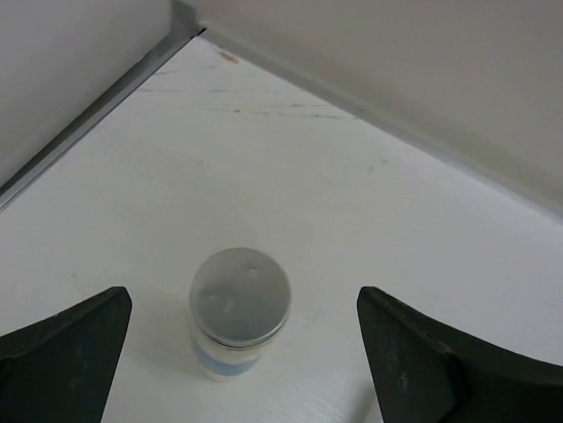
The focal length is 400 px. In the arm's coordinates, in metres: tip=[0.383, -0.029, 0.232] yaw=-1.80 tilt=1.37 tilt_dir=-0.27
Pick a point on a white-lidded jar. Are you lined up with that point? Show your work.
White-lidded jar: at (240, 287)
Spot straight below the gripper: (223, 351)
Error right in the picture: about 0.009 m
Error up in the picture: about 0.034 m
Picture right, in the arm's axes = (cos(yaw), sin(yaw)) = (cos(-1.80), sin(-1.80)) = (-0.227, -0.974)
Picture up, in the arm's axes = (-sin(yaw), cos(yaw)) = (0.974, -0.227)
Move = error right * picture right + error up * picture up = 0.009 * (-0.227, -0.974) + 0.034 * (0.974, -0.227) = (0.031, -0.016) m
Target = tip + move = (0.383, -0.029) + (0.031, -0.016) = (0.414, -0.045) m
Distance to move = sqrt(0.031^2 + (-0.016)^2) = 0.035 m
Lined up (within 0.02 m)? 0.035 >= 0.02, so no
